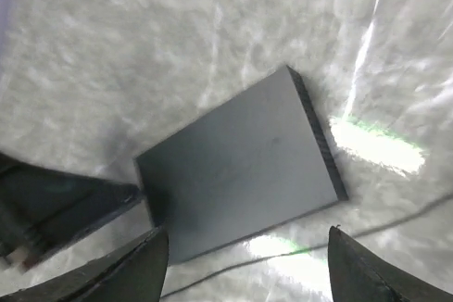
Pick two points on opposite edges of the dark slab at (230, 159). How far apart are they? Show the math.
Actual span ≈ 9.8 cm
Endpoints: (212, 111), (259, 232)
Span in the image = sqrt((259 - 212)^2 + (232 - 111)^2) = 130 px
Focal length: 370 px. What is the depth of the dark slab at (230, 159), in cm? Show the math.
Depth = focal length * actual span / span in the image = 370 * 9.8 / 130 = 27.9 cm
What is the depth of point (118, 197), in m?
0.267
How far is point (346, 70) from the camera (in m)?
0.251
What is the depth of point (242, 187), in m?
0.264
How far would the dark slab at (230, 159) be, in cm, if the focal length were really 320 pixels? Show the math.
Depth = focal length * actual span / span in the image = 320 * 9.8 / 130 = 24.1 cm
